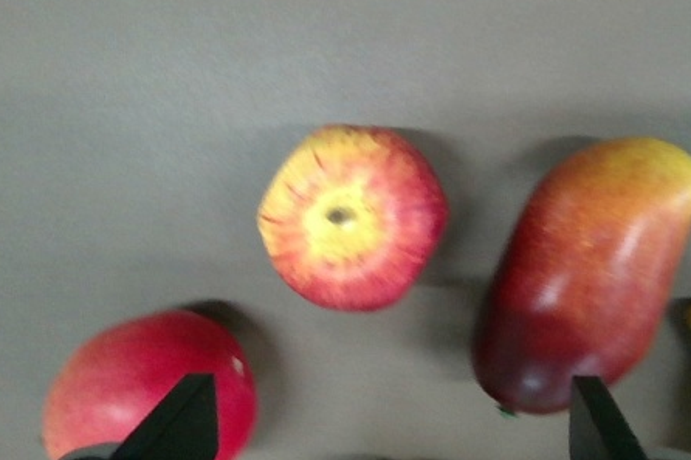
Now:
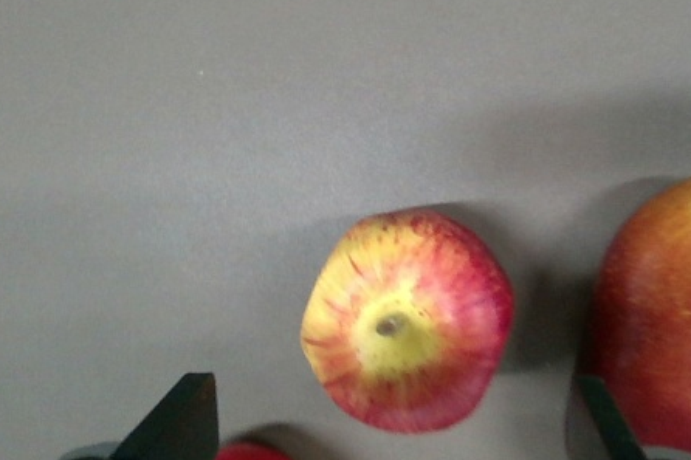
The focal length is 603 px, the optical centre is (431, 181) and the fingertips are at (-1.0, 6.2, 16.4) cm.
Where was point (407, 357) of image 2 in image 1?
[349, 244]
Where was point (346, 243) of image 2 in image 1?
[311, 140]
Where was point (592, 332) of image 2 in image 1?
[508, 250]
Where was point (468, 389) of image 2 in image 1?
[398, 279]
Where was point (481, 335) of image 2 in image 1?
[415, 235]
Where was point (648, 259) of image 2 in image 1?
[565, 197]
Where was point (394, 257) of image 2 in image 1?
[352, 157]
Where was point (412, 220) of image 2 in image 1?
[372, 131]
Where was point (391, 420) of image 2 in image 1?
[326, 296]
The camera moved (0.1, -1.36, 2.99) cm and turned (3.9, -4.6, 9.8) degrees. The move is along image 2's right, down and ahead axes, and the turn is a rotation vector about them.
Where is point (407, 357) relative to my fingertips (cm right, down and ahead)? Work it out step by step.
In image 1: (349, 244)
Lens distortion: small
With the camera's turn undone = (349, 244) rotated by (-3.9, 4.6, -9.8) degrees = (413, 294)
Disparity in y = 294 − 357 = -63 px
Pixels from centre = 294 − 181 = 113 px
Depth = (focal length × move down − pixels from centre × move ahead) / disparity = (603 × (-1.36) − 113 × 2.99) / (-63) = (-820.08 − 337.87) / (-63) = -1157.95 / (-63) = 18.4 cm
Right of the camera = (x − centre x) × depth / focal length = (407 − 431) × 18.4 / 603 = -0.7 cm
Down from the camera = (y − centre y) × depth / focal length = (357 − 181) × 18.4 / 603 = 5.4 cm
From the fingertips = (right, down, depth) − fingertips = (-0.7, 5.4, 18.4) − (-1.0, 6.2, 16.4) = (0.3, -0.8, 2.0) cm
If I closed now, would that point be between the fingertips? no
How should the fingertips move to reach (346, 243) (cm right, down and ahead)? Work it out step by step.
In image 1: (311, 140)
Lens distortion: small
With the camera's turn undone = (311, 140) rotated by (-3.9, 4.6, -9.8) degrees = (359, 198)
Disparity in y = 198 − 243 = -45 px
Pixels from centre = 198 − 181 = 17 px
Depth = (focal length × move down − pixels from centre × move ahead) / disparity = (603 × (-1.36) − 17 × 2.99) / (-45) = (-820.08 − 50.83) / (-45) = -870.91 / (-45) = 19.4 cm
Right of the camera = (x − centre x) × depth / focal length = (346 − 431) × 19.4 / 603 = -2.7 cm
Down from the camera = (y − centre y) × depth / focal length = (243 − 181) × 19.4 / 603 = 2.0 cm
From the fingertips = (right, down, depth) − fingertips = (-2.7, 2.0, 19.4) − (-1.0, 6.2, 16.4) = (-1.7, -4.2, 3.0) cm
If I closed now, would that point be between the fingertips? no
